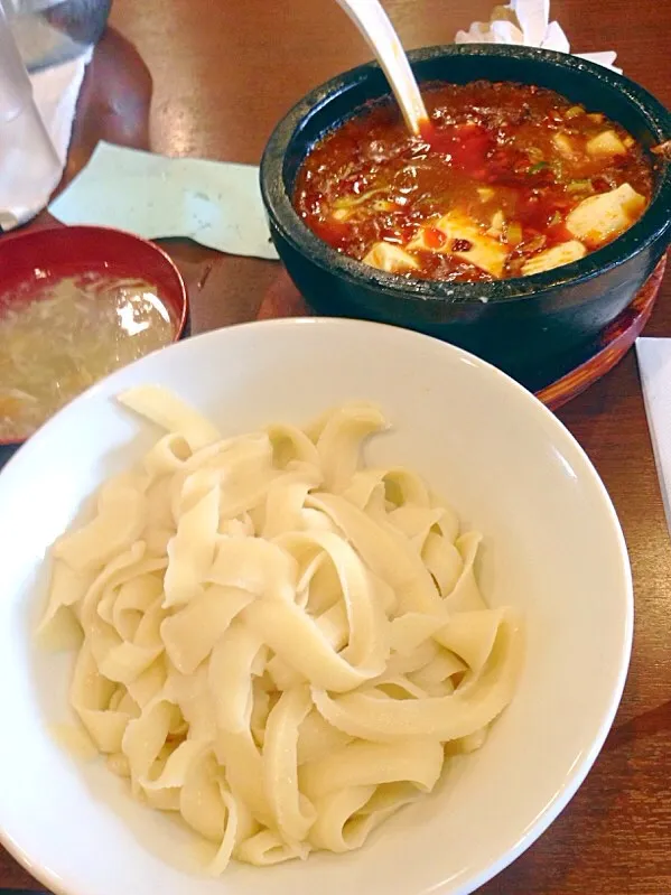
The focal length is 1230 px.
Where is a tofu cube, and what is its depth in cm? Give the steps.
Position in the image: (465, 243)
Edge pixels: (420, 230), (505, 259)
Span in pixels = sqrt((505 - 420)^2 + (259 - 230)^2) = 90 px
Real span ≈ 3.6 cm
Distance from the camera = focal length * real span / span in pixels = 1230 * 3.6 / 90 = 49.2 cm
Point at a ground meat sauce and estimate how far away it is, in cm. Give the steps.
Position in the image: (475, 185)
Edge pixels: (294, 198), (650, 175)
Span in pixels = sqrt((650 - 294)^2 + (198 - 175)^2) = 357 px
Real span ≈ 14.9 cm
Distance from the camera = focal length * real span / span in pixels = 1230 * 14.9 / 357 = 51.3 cm
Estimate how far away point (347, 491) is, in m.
0.451
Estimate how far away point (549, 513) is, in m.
0.419
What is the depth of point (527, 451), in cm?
42.9
